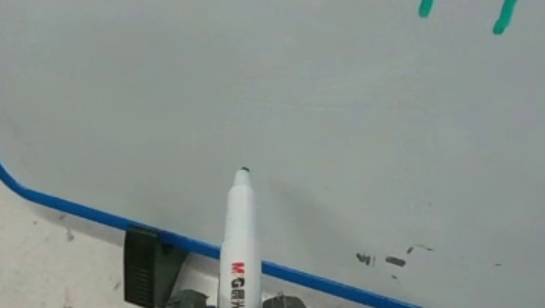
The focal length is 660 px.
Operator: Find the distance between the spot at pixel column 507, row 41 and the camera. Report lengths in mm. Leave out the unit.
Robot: 162
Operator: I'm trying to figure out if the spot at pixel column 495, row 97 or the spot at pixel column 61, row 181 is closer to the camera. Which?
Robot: spot at pixel column 495, row 97
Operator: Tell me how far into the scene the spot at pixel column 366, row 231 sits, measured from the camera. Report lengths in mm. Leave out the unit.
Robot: 208
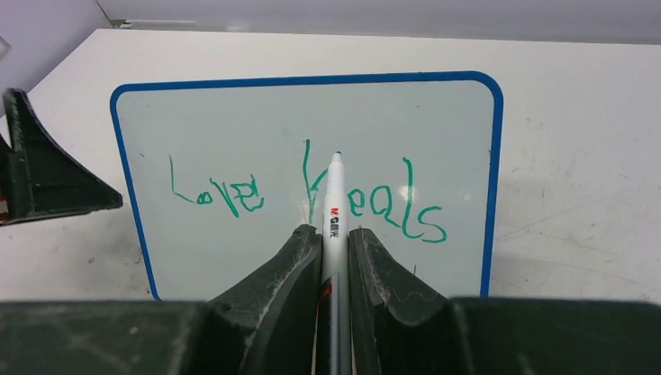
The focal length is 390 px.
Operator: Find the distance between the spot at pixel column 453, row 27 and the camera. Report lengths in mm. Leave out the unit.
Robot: 630
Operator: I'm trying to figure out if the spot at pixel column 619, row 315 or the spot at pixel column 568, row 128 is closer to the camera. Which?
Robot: spot at pixel column 619, row 315
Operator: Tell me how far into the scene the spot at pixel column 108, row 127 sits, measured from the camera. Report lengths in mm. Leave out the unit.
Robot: 609
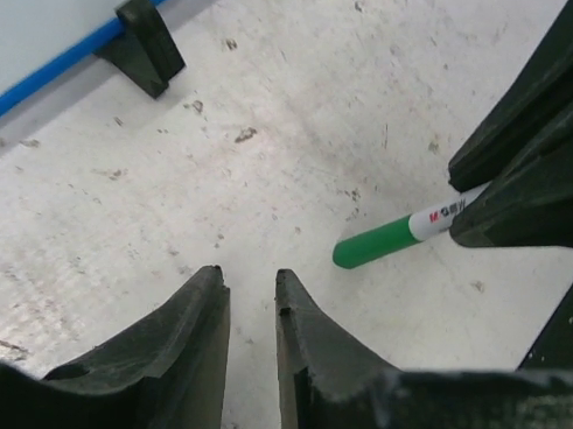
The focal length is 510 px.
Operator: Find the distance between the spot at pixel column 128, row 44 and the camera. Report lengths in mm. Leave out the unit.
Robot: 182
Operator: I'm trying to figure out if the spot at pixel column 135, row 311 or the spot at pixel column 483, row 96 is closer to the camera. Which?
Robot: spot at pixel column 135, row 311
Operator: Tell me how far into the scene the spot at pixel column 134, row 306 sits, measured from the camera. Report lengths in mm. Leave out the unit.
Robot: 177
